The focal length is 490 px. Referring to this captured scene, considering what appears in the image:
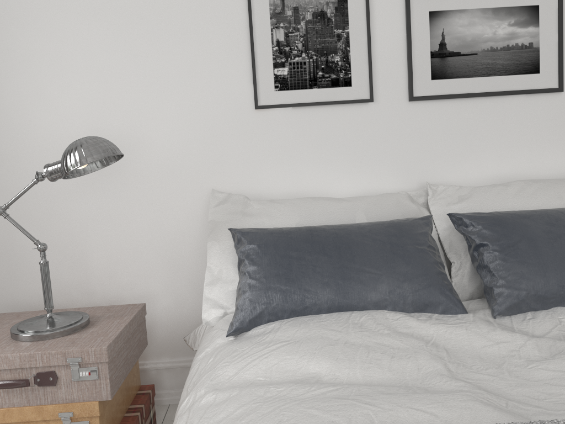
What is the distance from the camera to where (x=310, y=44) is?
2217mm

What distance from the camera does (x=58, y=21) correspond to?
218 centimetres

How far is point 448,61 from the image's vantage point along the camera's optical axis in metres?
2.24

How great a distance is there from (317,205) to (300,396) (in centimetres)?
97

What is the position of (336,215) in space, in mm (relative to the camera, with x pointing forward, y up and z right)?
(2004, -15, 223)

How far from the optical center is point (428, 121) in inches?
89.5

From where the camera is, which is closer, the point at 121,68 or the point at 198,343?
the point at 198,343

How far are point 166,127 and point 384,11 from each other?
1.12 m

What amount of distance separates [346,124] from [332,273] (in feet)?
2.82

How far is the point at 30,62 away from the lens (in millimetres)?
2194

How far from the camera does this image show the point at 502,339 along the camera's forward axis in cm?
147

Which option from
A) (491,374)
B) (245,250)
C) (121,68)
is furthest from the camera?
(121,68)

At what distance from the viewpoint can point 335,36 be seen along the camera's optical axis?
7.27 feet

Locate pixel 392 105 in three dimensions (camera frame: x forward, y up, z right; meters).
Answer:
(2.26, 0.49, 0.51)

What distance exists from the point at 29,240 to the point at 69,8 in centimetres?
107

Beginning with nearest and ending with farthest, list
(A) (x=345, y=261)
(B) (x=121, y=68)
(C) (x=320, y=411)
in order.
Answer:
(C) (x=320, y=411)
(A) (x=345, y=261)
(B) (x=121, y=68)

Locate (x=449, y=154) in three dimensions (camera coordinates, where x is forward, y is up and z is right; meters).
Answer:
(2.29, 0.27, 0.78)

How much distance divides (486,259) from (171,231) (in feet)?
4.47

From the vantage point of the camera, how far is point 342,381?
1311 millimetres

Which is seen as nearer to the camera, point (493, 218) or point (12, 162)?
point (493, 218)

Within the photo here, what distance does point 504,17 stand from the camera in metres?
2.23

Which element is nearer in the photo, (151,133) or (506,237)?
(506,237)

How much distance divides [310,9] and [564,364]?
5.62 ft
